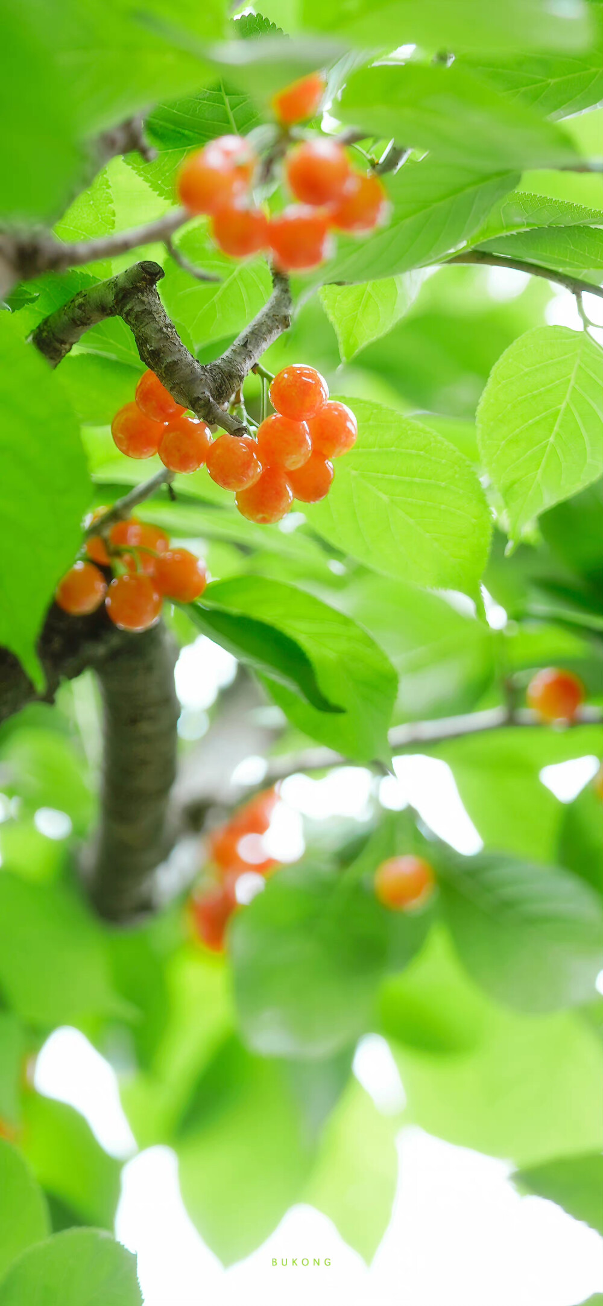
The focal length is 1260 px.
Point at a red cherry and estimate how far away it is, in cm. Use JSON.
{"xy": [216, 174], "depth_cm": 30.5}
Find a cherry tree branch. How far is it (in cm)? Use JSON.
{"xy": [164, 339], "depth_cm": 39.5}
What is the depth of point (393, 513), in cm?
50.6
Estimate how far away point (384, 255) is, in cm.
39.2
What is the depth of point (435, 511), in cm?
50.2
